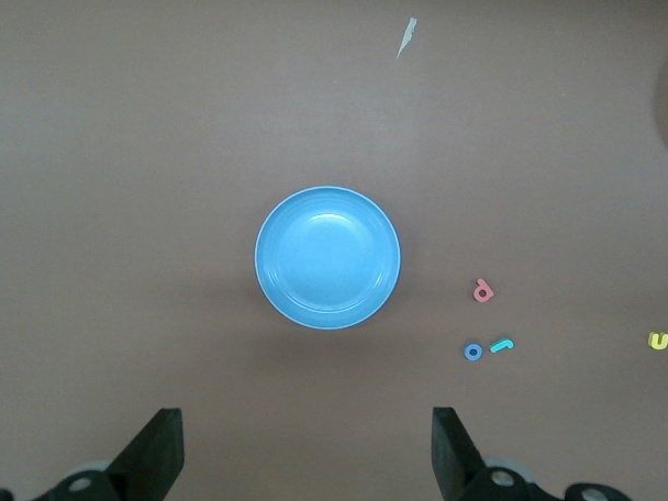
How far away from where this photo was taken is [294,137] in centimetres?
58.7

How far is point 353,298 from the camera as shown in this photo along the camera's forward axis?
606 millimetres

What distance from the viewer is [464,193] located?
594 mm

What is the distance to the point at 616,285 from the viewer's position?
608 millimetres

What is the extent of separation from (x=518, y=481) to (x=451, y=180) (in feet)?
1.732

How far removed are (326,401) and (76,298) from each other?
398 mm

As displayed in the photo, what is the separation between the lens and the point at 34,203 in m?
0.602

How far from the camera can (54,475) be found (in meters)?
0.653

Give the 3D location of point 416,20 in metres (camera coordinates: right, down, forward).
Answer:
(0.110, -0.306, 0.567)

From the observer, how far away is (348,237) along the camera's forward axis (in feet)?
1.960

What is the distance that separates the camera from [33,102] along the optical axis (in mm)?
584

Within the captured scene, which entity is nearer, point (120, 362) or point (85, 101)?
point (85, 101)

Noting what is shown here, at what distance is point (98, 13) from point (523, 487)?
27.52 inches

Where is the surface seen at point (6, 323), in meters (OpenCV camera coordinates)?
(-0.485, 0.108, 0.624)

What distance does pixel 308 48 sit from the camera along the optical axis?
0.572 meters

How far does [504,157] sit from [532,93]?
91 mm

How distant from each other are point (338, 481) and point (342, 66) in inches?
24.04

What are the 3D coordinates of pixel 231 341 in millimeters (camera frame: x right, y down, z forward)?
(-151, 133, 624)

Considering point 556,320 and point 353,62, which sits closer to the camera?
point 353,62

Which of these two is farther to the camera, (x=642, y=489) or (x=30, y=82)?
(x=642, y=489)

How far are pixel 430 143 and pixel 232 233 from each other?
11.92 inches
